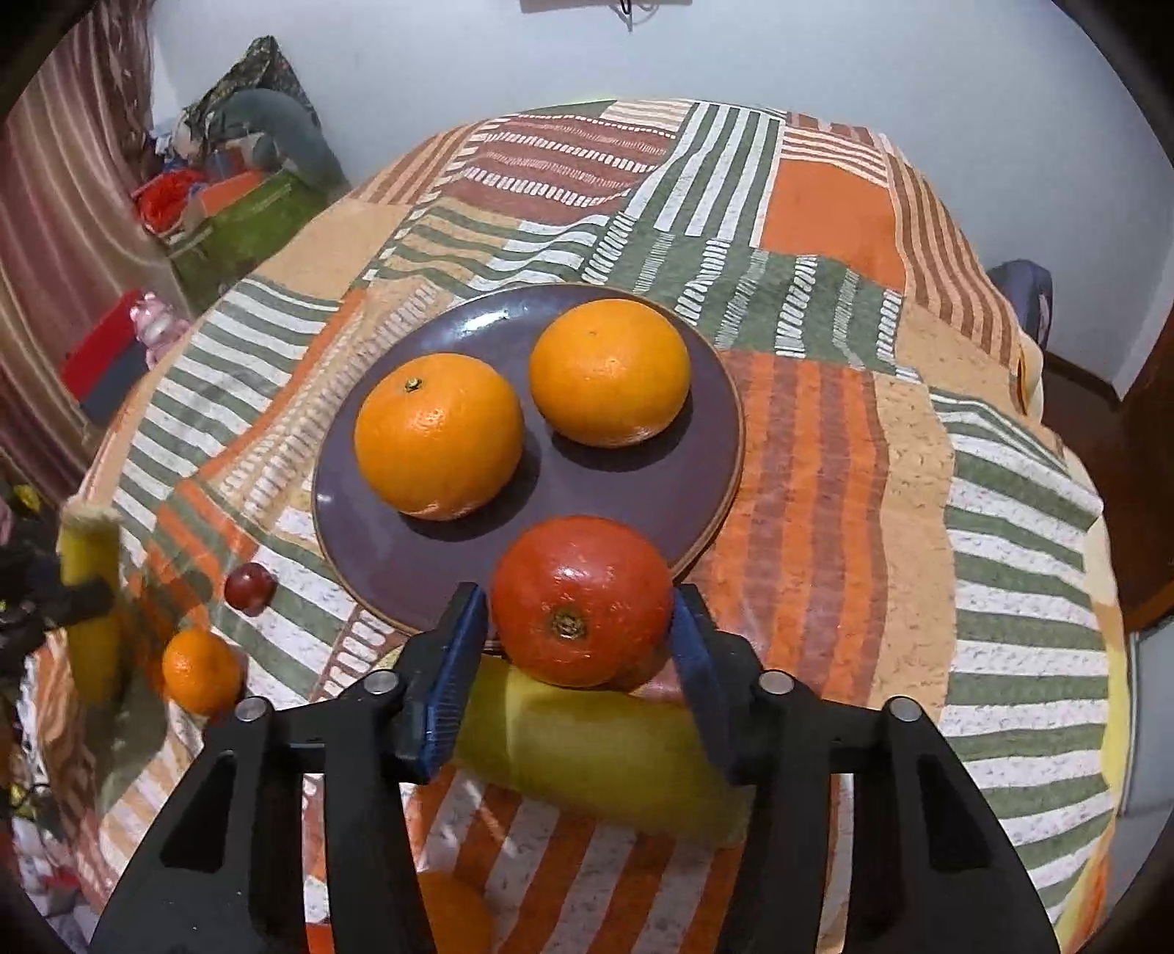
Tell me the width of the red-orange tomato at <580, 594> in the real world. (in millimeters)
44 millimeters

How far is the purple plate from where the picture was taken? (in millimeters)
166 millimeters

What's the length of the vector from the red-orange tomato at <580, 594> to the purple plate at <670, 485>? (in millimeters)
81 millimeters

